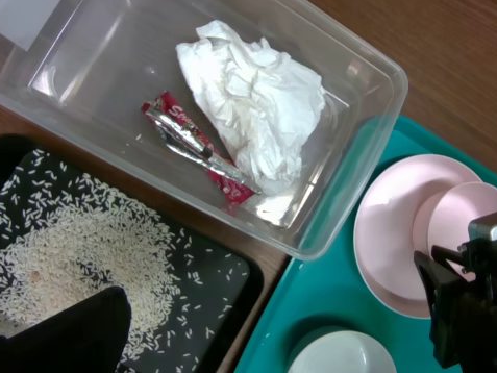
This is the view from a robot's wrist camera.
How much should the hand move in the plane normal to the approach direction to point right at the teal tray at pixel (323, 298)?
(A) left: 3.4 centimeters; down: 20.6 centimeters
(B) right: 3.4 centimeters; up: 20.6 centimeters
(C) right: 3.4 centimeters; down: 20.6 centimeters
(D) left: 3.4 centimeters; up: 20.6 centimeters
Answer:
C
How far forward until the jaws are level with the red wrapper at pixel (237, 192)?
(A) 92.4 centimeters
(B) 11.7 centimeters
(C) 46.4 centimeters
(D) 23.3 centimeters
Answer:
D
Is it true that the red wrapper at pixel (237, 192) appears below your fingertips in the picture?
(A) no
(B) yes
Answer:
A
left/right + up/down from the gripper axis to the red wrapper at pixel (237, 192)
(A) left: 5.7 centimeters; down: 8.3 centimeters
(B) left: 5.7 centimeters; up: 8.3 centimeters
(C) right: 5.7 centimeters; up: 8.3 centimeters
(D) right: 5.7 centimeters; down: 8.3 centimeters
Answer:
A
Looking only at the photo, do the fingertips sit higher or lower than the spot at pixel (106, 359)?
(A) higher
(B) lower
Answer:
A
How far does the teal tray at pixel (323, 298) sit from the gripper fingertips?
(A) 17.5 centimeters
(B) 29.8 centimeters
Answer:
B
